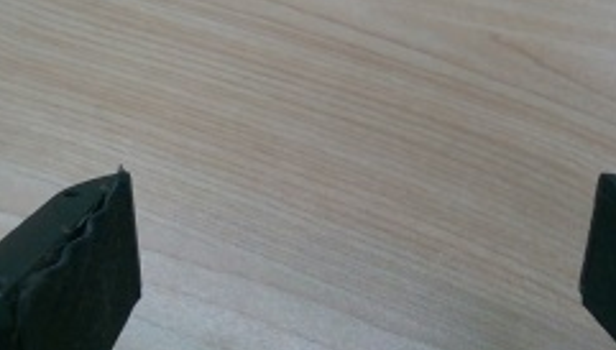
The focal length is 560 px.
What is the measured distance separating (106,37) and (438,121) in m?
0.110

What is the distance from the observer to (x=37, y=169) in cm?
15.6

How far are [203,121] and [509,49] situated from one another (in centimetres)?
9.7

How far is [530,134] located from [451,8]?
0.173 ft

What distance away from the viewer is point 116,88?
17.0 cm

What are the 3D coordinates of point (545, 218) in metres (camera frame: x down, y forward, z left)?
(0.011, 0.142, -0.061)

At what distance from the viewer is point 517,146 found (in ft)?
0.505

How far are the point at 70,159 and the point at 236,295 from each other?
0.209 feet

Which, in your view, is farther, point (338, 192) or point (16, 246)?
point (338, 192)

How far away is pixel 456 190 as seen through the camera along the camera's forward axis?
0.148m

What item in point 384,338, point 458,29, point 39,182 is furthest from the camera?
point 458,29

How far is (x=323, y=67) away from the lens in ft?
0.562

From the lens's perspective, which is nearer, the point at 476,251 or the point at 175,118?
the point at 476,251

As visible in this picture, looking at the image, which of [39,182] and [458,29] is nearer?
[39,182]

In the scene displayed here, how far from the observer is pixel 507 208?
0.144 meters

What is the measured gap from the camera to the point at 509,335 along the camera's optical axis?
12.8 cm

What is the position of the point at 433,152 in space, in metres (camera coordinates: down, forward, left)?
(-0.006, 0.154, -0.035)

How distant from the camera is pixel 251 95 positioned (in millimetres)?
166

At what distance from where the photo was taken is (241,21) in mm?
182

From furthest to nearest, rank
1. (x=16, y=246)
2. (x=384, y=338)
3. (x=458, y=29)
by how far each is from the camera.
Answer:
1. (x=458, y=29)
2. (x=384, y=338)
3. (x=16, y=246)

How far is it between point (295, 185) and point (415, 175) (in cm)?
3.3

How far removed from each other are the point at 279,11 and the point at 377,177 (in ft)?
0.232

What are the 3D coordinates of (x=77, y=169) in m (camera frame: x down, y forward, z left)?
(-0.001, 0.155, 0.064)
